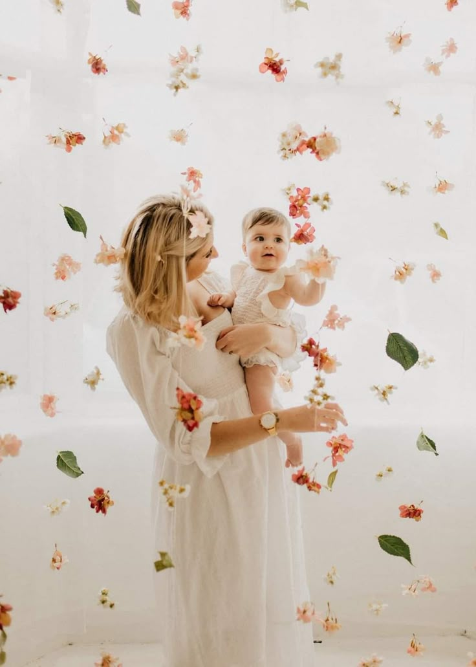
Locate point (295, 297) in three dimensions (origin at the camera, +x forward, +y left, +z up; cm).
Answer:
(155, -13, 8)

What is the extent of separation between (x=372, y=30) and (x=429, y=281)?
2.36 feet

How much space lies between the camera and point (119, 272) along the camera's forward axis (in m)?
1.49

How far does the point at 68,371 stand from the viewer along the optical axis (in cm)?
192

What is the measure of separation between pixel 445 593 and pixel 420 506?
0.30 metres

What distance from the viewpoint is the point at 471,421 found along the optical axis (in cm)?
202

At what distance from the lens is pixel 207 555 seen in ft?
4.97

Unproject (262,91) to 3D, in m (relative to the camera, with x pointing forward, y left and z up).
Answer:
(1.80, -0.07, 0.66)

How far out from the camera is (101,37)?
1.74 m

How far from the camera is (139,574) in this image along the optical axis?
6.64ft

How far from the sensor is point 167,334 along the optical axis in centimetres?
143

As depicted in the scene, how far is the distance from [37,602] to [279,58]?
1677 millimetres

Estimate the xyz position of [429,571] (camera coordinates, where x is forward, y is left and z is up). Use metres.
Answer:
(2.08, -0.61, -0.75)

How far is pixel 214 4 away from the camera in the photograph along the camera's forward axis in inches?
68.3

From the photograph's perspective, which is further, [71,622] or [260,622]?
[71,622]

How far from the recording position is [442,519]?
2.07m

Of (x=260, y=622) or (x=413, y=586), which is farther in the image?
(x=413, y=586)

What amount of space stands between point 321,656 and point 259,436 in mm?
991

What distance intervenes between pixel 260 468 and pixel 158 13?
3.92 ft

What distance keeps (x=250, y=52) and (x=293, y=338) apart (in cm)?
78
